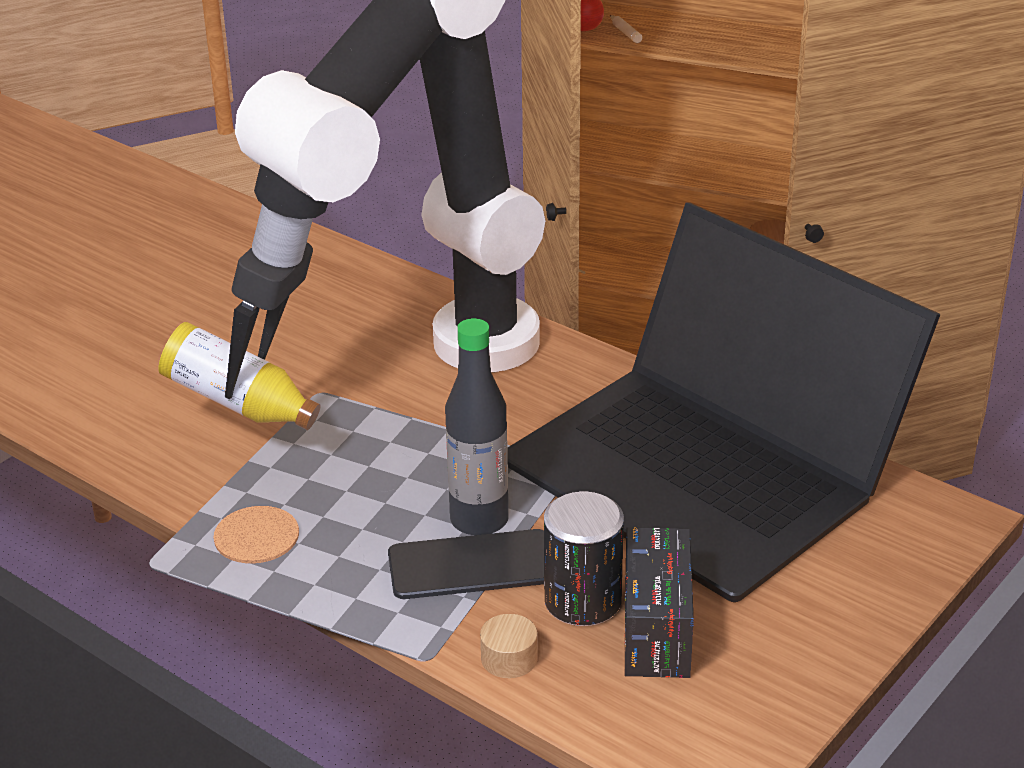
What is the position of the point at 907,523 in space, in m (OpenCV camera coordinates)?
(0.399, 0.141, 1.815)

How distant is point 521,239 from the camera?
1973 mm

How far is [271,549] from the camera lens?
5.869 ft

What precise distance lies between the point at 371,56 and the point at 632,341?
1.756 m

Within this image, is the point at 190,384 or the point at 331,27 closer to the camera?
the point at 190,384

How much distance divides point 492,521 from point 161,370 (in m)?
0.378

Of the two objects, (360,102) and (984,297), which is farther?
(984,297)

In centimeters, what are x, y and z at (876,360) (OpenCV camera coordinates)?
(36.9, -2.4, 181.9)

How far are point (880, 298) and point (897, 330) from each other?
3.7 centimetres

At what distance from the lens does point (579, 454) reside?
1.895m

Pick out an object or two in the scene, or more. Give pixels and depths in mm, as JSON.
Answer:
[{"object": "coaster", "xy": [256, 534], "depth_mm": 1808}, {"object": "can", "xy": [583, 558], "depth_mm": 1645}]

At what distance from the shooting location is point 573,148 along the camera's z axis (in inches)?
102.39

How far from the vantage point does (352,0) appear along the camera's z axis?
15.633 feet

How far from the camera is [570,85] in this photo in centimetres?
254.2

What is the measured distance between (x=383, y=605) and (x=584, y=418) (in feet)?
1.140

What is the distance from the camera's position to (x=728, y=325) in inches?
76.16

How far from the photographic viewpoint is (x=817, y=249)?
105.23 inches

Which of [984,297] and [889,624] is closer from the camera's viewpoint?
[889,624]
